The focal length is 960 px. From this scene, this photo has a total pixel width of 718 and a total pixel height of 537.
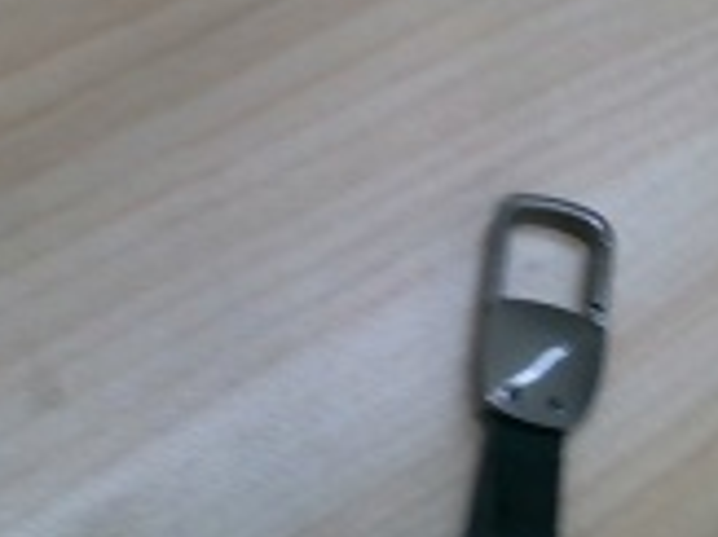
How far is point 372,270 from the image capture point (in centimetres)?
16.9

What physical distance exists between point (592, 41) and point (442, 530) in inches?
3.96

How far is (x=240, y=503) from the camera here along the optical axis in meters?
0.151

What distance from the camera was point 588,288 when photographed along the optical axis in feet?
0.561

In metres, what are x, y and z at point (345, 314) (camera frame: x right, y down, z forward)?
(-0.003, 0.008, 0.165)

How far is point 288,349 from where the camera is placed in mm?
161

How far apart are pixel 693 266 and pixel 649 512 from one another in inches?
1.79

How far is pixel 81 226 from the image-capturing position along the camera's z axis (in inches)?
6.51

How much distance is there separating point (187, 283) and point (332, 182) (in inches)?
1.28

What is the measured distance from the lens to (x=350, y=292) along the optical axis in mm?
166

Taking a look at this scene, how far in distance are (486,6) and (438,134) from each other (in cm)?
3.2

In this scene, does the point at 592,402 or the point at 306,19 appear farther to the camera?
the point at 306,19

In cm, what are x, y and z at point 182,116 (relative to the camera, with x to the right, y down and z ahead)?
(-3.3, -2.8, 17.6)

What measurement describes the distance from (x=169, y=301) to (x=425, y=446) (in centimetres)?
4.9

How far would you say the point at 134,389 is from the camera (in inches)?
6.12

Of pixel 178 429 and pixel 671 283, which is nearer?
pixel 178 429

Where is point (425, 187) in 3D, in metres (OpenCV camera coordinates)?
(0.012, -0.015, 0.176)

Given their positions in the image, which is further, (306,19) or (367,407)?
(306,19)

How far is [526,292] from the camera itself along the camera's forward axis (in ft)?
0.558

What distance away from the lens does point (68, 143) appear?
17.1cm

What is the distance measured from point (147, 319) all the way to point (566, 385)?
0.228ft
